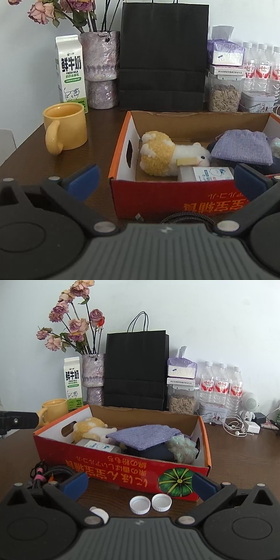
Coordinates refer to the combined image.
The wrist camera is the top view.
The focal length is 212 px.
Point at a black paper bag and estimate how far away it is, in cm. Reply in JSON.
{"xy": [164, 54], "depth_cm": 59.5}
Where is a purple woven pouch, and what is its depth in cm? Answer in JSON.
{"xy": [243, 147], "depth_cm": 33.6}
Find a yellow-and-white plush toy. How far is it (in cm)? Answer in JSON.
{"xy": [165, 157], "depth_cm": 32.1}
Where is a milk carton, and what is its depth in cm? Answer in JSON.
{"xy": [71, 71], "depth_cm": 54.2}
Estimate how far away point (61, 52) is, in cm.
50.8
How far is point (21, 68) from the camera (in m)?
0.683
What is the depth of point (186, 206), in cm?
24.8
